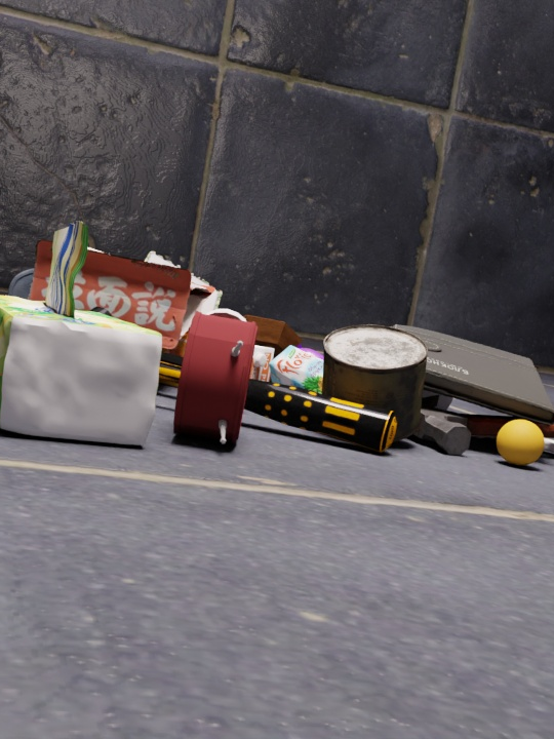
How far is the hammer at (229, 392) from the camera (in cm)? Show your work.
Opposite edges: (175, 398), (397, 417)
Actual size parallel to the image plane ≈ 19.2 cm
Size in pixels = √((397 − 175)² + (417 − 398)²) = 223 px
Focal length ≈ 940 px
Distance = focal length × actual size / size in pixels = 940 × 19.2 / 223 = 80.9 cm
